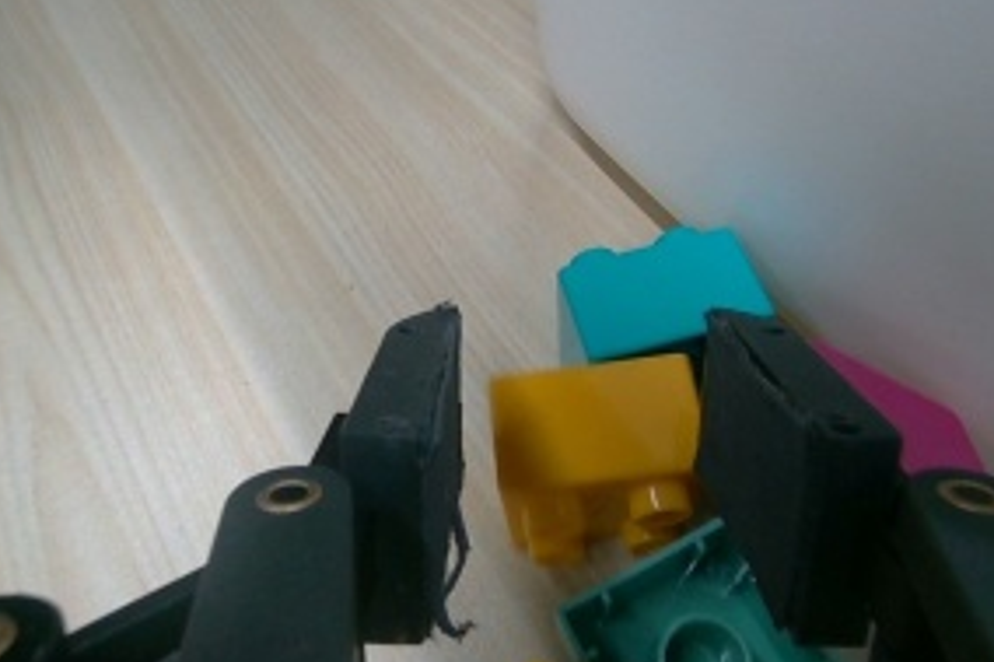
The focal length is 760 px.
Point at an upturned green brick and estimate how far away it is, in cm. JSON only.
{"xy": [705, 660], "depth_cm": 11.0}
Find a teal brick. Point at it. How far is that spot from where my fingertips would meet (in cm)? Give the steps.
Where the fingertips would meet: at (576, 362), depth: about 11.2 cm
Teal brick: at (663, 288), depth: about 12.4 cm
Forward = object depth - fingertip depth = 12.4 - 11.2 = 1.2 cm
Right of the fingertips: about 1.5 cm
Down from the fingertips: about -1.1 cm
Distance = sqrt(forward^2 + right^2 + down^2) = sqrt(1.2^2 + 1.5^2 + (-1.1)^2) = 2.2 cm
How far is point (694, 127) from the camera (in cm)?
13.4
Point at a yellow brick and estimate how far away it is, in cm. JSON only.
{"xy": [600, 450], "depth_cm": 10.3}
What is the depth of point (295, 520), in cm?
6.5
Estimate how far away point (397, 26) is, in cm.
21.5
